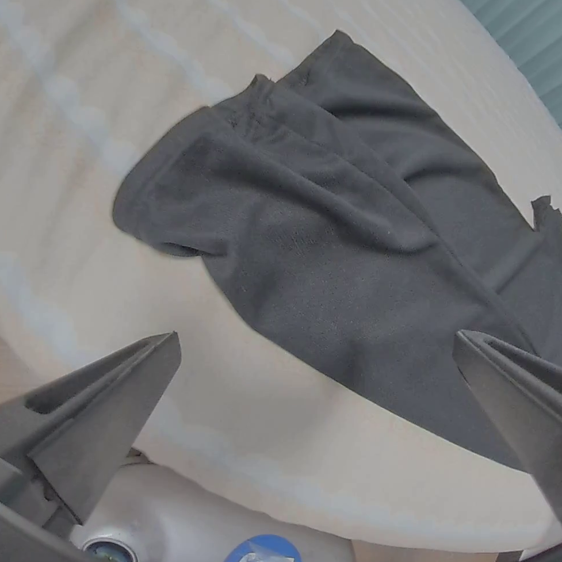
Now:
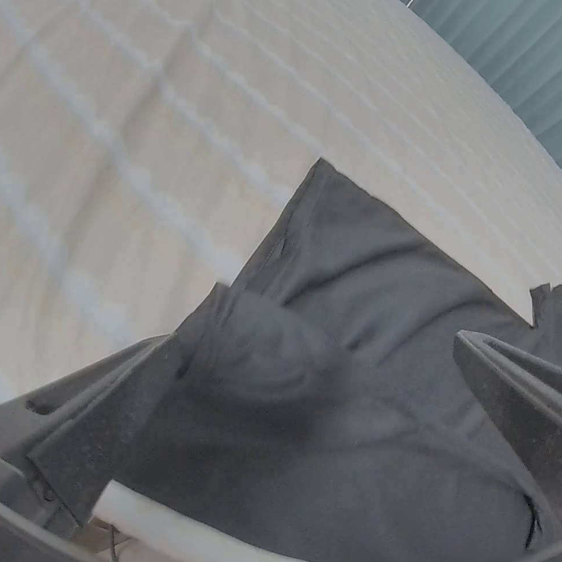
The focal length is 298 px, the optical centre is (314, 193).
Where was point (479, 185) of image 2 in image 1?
[478, 107]
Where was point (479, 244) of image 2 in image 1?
[478, 153]
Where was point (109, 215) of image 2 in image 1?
[102, 38]
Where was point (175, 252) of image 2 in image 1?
[164, 75]
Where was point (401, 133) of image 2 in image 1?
[401, 41]
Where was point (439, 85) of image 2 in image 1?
[441, 19]
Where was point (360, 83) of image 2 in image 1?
out of view
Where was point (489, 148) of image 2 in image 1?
[490, 83]
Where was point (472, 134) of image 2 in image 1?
[473, 66]
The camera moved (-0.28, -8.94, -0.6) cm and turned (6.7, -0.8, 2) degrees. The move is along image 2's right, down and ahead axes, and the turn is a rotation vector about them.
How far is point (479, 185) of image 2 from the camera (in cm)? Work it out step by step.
Same point in image 1: (478, 107)
Lens distortion: too large to triangulate
Estimated depth ≈ 47.7 cm
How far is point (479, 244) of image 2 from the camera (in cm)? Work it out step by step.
Same point in image 1: (478, 153)
Lens distortion: too large to triangulate
Estimated depth ≈ 38.0 cm
